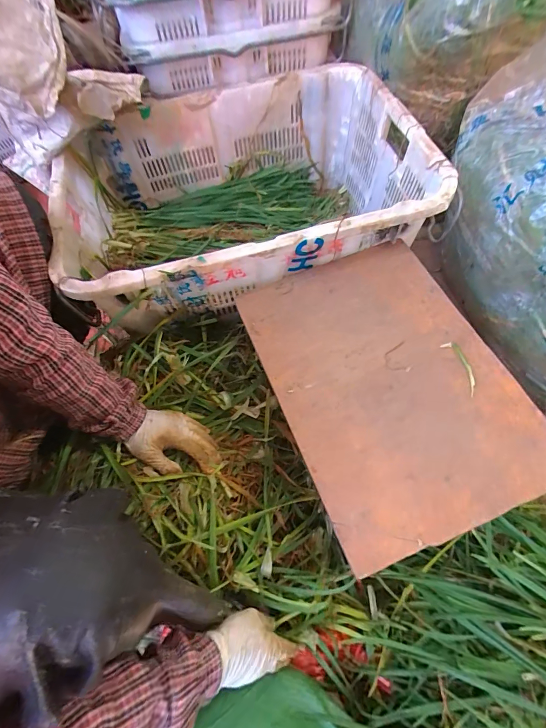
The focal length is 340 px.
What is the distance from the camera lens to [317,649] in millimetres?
502

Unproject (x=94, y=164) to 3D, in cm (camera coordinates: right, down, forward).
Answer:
(-39.6, -44.3, 74.9)

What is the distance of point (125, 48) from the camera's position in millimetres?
654

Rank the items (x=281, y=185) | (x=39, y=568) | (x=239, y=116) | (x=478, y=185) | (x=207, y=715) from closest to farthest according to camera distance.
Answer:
(x=39, y=568) → (x=207, y=715) → (x=478, y=185) → (x=239, y=116) → (x=281, y=185)

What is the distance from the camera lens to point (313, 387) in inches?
19.84

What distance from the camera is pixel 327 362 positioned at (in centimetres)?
52.3

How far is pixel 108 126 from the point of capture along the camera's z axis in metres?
0.697

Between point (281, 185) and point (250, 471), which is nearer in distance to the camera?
point (250, 471)

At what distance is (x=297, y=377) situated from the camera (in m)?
0.512

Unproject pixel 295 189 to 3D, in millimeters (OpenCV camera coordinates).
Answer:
(61, -479, 926)

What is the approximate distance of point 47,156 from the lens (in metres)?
0.641

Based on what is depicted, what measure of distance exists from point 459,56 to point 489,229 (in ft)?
1.056

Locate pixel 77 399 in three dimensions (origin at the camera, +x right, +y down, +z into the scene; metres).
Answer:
(-0.256, 0.046, 0.441)

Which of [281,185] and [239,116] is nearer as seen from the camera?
[239,116]

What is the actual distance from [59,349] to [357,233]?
0.465m

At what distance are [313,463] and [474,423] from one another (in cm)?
22.8

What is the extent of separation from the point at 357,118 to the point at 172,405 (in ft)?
2.588

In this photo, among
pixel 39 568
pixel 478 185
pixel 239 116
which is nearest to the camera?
pixel 39 568

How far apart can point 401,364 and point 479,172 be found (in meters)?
0.419

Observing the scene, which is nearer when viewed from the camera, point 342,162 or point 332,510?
point 332,510

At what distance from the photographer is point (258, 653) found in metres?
0.419

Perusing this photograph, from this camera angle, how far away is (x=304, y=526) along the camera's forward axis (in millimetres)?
566

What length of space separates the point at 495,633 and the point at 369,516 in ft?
0.737
